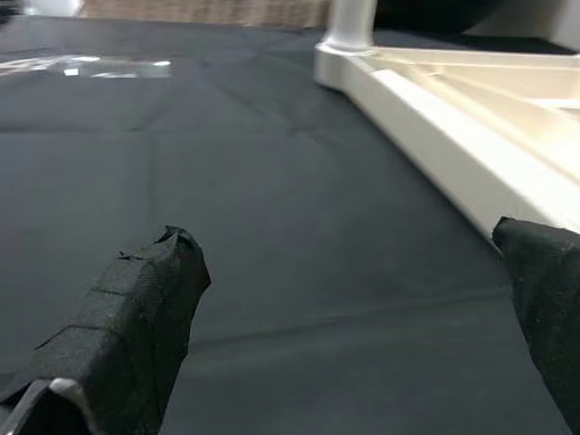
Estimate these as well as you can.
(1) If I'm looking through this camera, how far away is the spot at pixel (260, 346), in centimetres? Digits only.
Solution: 17.4
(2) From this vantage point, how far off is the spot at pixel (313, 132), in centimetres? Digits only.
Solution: 34.7
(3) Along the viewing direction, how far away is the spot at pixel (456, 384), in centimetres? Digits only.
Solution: 16.7
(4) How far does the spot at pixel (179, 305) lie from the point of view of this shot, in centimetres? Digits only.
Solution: 8.8
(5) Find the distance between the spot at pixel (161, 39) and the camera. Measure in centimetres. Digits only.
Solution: 53.5
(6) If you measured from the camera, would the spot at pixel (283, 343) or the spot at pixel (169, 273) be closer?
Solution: spot at pixel (169, 273)
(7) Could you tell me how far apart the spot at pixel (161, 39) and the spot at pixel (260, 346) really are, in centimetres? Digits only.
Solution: 46.1
